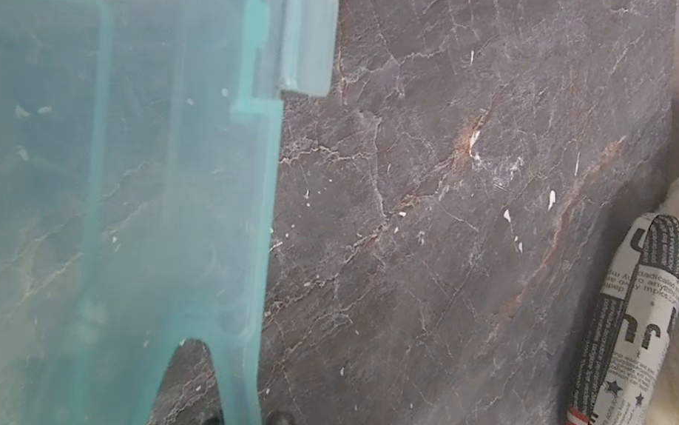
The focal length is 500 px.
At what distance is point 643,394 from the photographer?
1.134 feet

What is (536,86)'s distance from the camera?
28.6cm

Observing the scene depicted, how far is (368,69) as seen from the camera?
19.5 cm

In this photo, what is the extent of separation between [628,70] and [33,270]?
0.376 meters

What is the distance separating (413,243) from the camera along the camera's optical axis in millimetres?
231

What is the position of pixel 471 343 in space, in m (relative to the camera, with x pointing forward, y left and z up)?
(0.277, -0.064, -0.061)

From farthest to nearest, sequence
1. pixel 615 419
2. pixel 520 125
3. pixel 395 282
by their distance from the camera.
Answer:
pixel 615 419, pixel 520 125, pixel 395 282

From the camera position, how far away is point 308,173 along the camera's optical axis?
18.2 centimetres

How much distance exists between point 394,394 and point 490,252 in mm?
86

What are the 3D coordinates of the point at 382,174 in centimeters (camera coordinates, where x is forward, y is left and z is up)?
(21.0, -1.6, 1.5)

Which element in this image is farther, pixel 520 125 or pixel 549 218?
pixel 549 218

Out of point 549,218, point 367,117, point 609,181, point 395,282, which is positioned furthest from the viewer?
point 609,181

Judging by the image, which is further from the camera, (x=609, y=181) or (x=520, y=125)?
(x=609, y=181)

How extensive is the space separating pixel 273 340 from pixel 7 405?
0.088m

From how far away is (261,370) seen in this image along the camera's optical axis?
18.1 centimetres

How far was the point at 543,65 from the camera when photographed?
287mm

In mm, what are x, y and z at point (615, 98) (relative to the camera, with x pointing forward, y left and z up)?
(356, -174, 71)

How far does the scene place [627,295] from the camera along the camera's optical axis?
35.5 cm

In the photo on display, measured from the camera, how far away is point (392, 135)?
211 millimetres

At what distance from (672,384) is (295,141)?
1.105ft

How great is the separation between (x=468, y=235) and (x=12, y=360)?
0.672 feet

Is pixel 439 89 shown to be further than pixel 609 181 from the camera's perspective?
No

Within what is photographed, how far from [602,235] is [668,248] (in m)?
0.034
